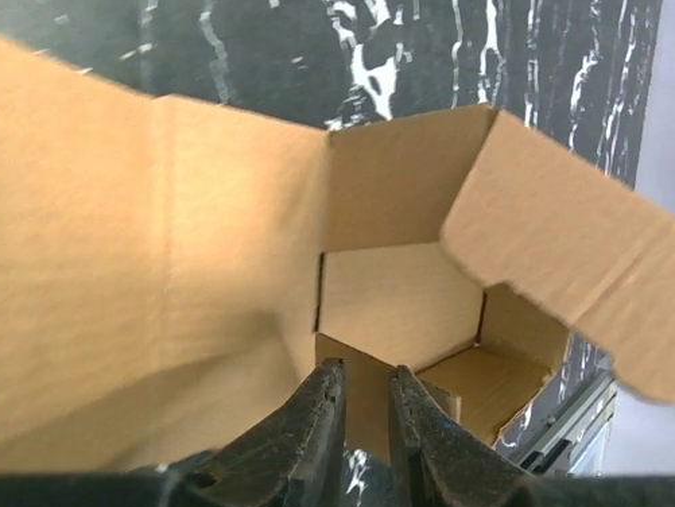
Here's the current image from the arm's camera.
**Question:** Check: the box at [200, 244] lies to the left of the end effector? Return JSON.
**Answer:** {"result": true}

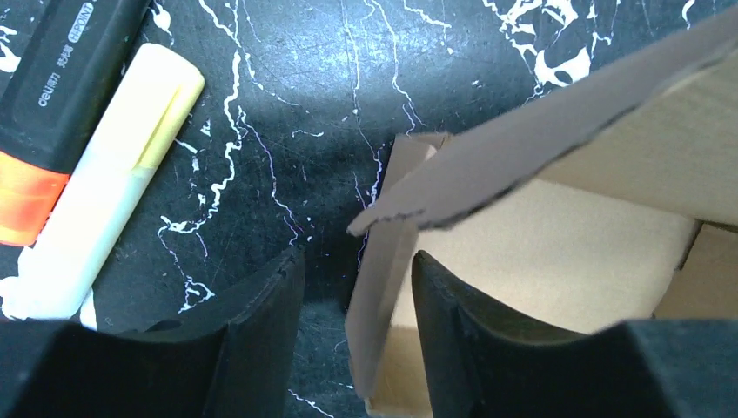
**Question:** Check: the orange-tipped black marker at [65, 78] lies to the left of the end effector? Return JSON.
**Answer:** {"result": true}

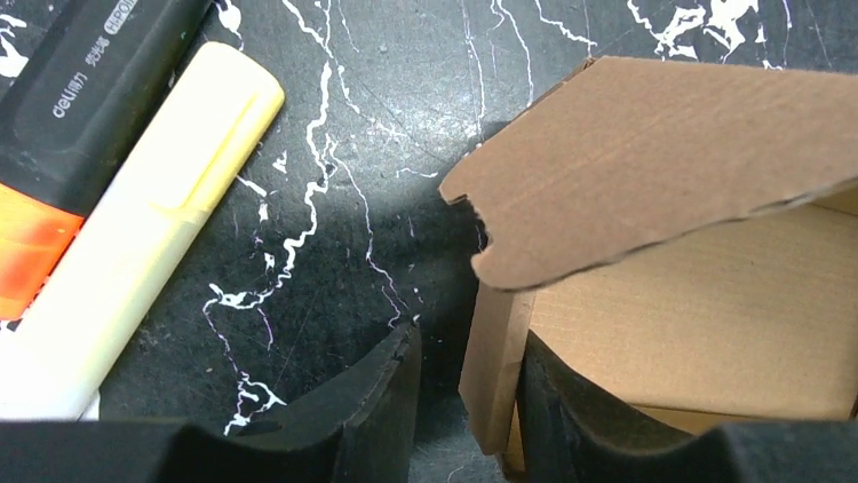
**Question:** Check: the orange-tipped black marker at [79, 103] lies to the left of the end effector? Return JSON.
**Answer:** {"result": true}

